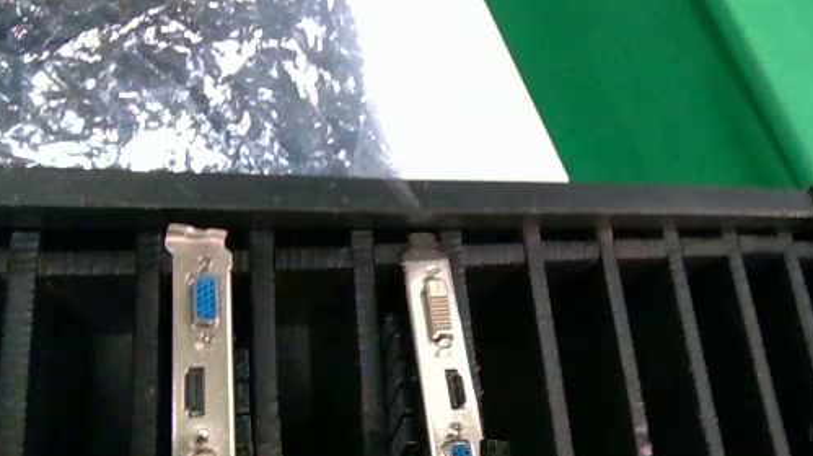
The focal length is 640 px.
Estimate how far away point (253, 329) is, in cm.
21.7
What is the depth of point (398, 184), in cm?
24.6
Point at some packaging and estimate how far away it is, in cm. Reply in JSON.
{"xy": [134, 56], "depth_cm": 30.6}
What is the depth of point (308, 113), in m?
0.35
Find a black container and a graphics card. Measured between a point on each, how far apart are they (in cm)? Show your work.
Black container: at (427, 197), depth ≈ 24.7 cm
Graphics card: at (437, 359), depth ≈ 23.2 cm
Gap across the image ≈ 5.9 cm
Depth gap = 24.7 - 23.2 = 1.5 cm
Straight-line distance = √(gap across the image² + depth gap²) = √(5.9² + 1.5²) = 6.1 cm
